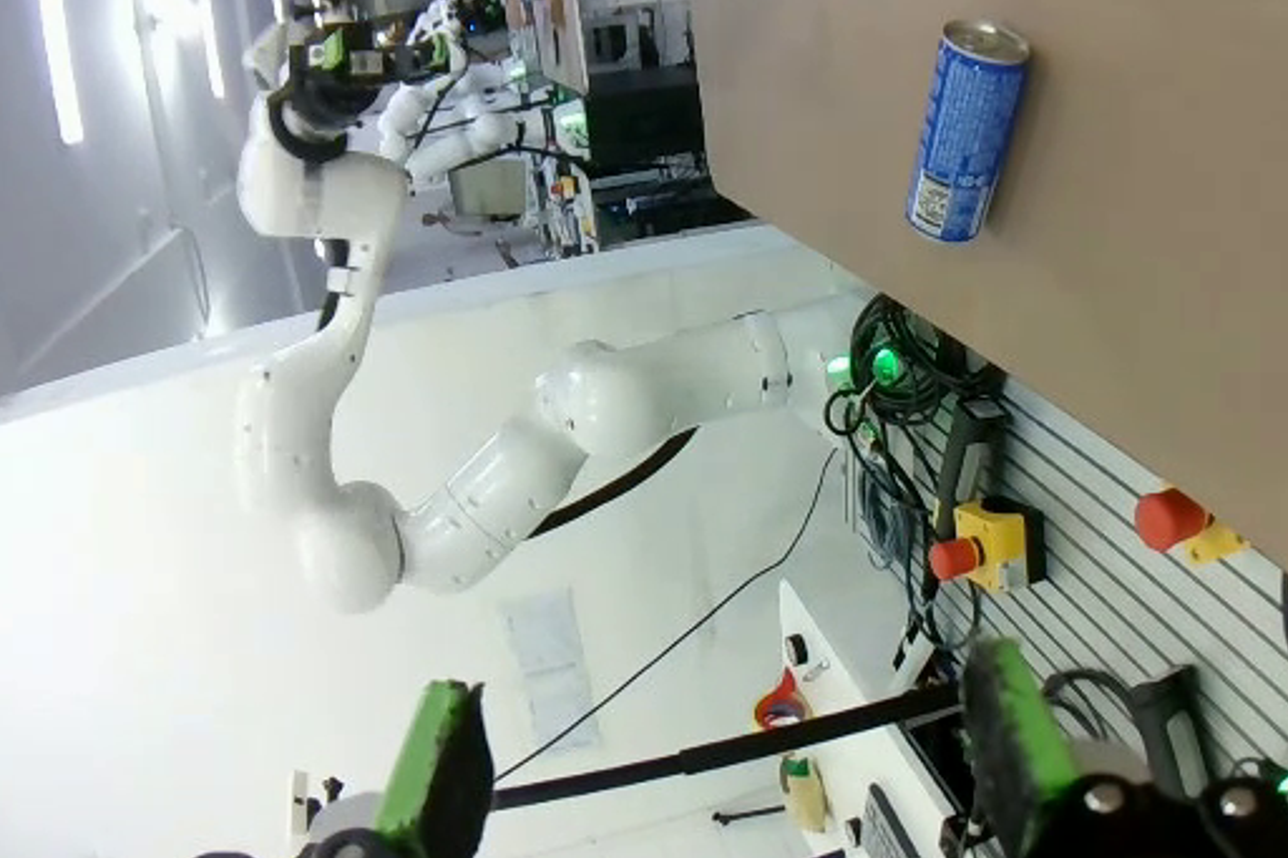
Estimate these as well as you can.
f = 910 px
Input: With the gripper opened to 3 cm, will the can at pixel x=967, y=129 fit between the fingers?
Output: no
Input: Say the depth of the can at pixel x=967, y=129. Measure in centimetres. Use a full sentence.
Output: Measured from the camera, the can at pixel x=967, y=129 is 48.8 cm away.
